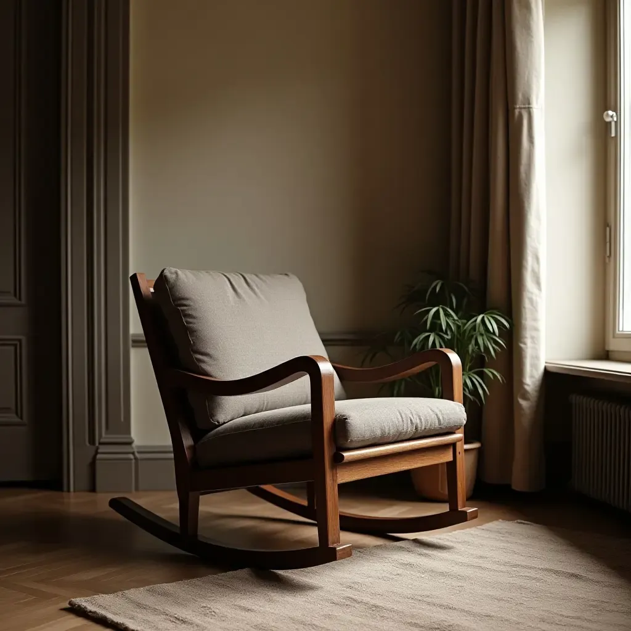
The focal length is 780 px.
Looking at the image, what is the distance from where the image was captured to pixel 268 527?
2.58 meters

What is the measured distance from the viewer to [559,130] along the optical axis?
3115 mm

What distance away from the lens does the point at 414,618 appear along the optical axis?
5.61 ft

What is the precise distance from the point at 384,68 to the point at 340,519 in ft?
6.48

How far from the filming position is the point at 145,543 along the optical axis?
94.0 inches

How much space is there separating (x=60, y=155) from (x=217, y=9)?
91cm

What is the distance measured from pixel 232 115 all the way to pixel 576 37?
1.44m

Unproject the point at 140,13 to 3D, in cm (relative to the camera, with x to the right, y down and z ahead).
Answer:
(-73, -127, 328)

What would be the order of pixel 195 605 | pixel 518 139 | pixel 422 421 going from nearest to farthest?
pixel 195 605
pixel 422 421
pixel 518 139

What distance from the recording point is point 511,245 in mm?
2977

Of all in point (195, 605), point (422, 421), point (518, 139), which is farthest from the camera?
point (518, 139)

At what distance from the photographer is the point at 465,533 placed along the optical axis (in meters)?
2.43

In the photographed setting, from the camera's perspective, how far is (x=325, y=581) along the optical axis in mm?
1965

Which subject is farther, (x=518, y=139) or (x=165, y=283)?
(x=518, y=139)

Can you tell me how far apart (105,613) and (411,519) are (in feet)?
3.12

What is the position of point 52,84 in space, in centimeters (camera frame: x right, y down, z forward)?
(-113, -99, 336)

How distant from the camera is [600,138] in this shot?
10.2 ft

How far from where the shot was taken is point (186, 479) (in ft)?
7.22

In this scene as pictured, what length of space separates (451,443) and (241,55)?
1971mm

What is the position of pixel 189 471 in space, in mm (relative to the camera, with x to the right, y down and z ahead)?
(-353, 437, 2189)

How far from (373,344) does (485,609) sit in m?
1.69

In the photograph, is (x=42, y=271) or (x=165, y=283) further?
(x=42, y=271)

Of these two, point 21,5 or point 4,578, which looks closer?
point 4,578
